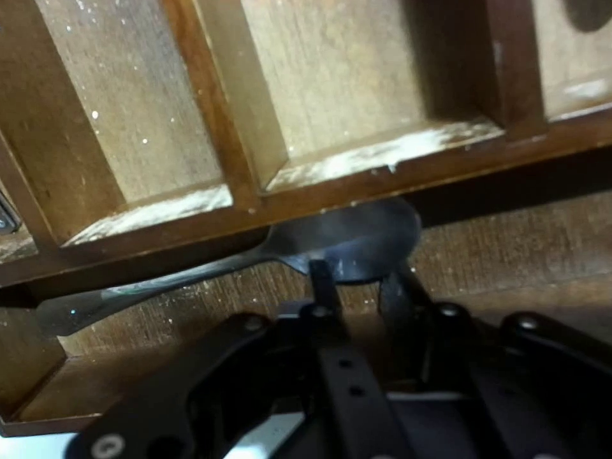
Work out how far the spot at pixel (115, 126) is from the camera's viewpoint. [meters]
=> 0.168m
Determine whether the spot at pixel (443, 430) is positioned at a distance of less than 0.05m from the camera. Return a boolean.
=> false
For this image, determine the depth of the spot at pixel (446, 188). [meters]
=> 0.164m
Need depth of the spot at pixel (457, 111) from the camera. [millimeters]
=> 145mm
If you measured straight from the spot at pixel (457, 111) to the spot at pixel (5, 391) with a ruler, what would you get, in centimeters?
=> 20.3cm
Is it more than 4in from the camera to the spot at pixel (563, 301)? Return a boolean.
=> true
